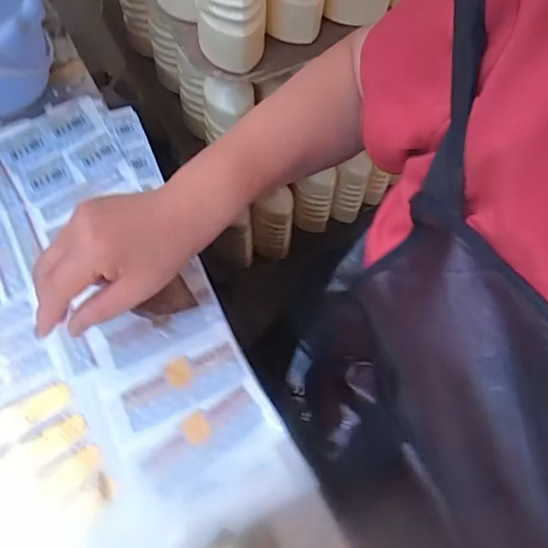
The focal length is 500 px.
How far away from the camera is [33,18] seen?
43.7 cm

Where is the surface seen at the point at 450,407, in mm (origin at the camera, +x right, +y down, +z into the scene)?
(92, 69, 282)

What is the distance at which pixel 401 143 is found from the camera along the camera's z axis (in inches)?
11.71

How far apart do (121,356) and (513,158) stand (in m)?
0.33

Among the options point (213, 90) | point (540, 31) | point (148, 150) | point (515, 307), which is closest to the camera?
point (540, 31)

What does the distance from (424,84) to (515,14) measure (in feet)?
0.24

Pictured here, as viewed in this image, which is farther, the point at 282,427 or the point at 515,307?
the point at 282,427

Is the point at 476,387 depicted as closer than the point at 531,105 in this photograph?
No

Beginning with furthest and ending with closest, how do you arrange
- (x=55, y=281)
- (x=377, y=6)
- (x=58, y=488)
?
(x=377, y=6) → (x=58, y=488) → (x=55, y=281)

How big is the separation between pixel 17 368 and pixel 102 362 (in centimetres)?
7.0

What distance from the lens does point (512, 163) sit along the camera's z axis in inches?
8.80

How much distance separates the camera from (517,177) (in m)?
0.23

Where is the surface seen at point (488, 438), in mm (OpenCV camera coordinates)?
(107, 81, 272)

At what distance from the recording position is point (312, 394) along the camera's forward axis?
0.46 meters

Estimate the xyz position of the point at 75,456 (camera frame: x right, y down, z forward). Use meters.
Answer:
(-0.149, 0.134, 0.383)

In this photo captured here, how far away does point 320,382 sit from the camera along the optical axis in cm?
45.1

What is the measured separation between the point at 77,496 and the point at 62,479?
1.8 cm

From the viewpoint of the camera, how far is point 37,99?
0.51 metres

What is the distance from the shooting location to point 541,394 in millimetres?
246

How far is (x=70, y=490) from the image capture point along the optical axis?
1.224 ft

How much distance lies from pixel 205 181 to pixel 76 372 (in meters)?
0.19

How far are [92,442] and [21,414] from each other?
63 mm

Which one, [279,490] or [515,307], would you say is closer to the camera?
[515,307]
